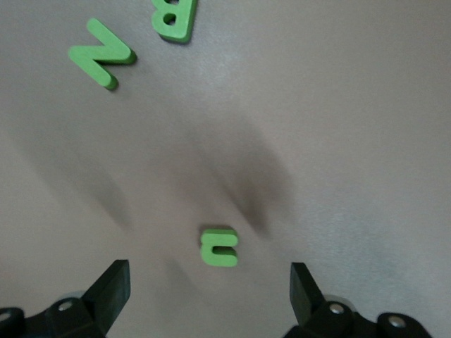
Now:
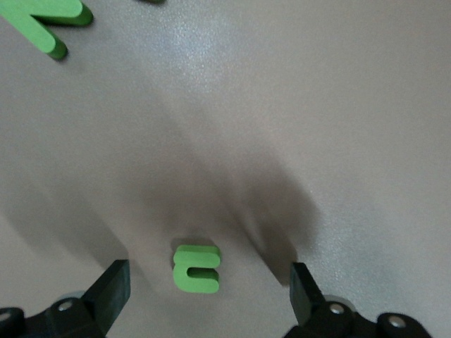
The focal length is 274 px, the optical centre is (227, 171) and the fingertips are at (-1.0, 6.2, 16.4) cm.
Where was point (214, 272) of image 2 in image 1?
[233, 250]
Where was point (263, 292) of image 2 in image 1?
[274, 267]
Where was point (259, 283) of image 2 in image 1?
[270, 259]
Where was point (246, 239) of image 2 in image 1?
[257, 224]
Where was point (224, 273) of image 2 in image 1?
[241, 251]
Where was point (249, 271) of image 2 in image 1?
[261, 249]
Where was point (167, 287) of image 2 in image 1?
[196, 263]
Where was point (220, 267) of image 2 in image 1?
[237, 245]
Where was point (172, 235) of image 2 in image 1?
[198, 221]
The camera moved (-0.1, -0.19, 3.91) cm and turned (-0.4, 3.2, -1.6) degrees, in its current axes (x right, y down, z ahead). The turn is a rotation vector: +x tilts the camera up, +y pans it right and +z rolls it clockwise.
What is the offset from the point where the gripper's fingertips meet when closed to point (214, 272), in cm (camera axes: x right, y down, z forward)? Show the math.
In image 1: (233, 250)
Lens distortion: small
Without the rotation = (233, 250) rotated by (0.4, -3.2, 1.6) degrees = (216, 248)
Disparity in y = 248 - 272 = -24 px
Pixels from centre = 248 - 171 = 77 px
Depth = (focal length × move down - pixels from centre × move ahead) / disparity = (274 × (-0.19) - 77 × 3.91) / (-24) = (-52.06 - 301.07) / (-24) = -353.13 / (-24) = 14.7 cm
Right of the camera = (x - centre x) × depth / focal length = (214 - 227) × 14.7 / 274 = -0.7 cm
Down from the camera = (y - centre y) × depth / focal length = (272 - 171) × 14.7 / 274 = 5.4 cm
From the fingertips = (right, down, depth) - fingertips = (-0.7, 5.4, 14.7) - (-1.0, 6.2, 16.4) = (0.3, -0.8, -1.7) cm
Would the fingertips close on that exact spot? yes
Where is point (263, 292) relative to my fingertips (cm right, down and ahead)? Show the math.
In image 1: (274, 267)
Lens distortion: small
Without the rotation = (274, 267) rotated by (0.4, -3.2, 1.6) degrees = (256, 265)
Disparity in y = 265 - 292 = -27 px
Pixels from centre = 265 - 171 = 94 px
Depth = (focal length × move down - pixels from centre × move ahead) / disparity = (274 × (-0.19) - 94 × 3.91) / (-27) = (-52.06 - 367.54) / (-27) = -419.6 / (-27) = 15.5 cm
Right of the camera = (x - centre x) × depth / focal length = (263 - 227) × 15.5 / 274 = 2.0 cm
Down from the camera = (y - centre y) × depth / focal length = (292 - 171) × 15.5 / 274 = 6.8 cm
From the fingertips = (right, down, depth) - fingertips = (2.0, 6.8, 15.5) - (-1.0, 6.2, 16.4) = (3.0, 0.6, -0.9) cm
Would the fingertips close on that exact spot? maybe
